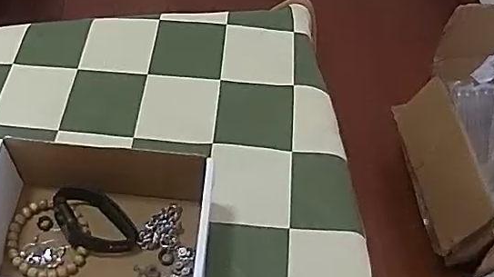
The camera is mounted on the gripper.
[request] is the black wristband left or right of the small cardboard box located at 141,180 in this picture?
[reply] Left.
[request] Is the black wristband narrow enough for the robot's fingers, which open to 200 mm? True or false?
[reply] True.
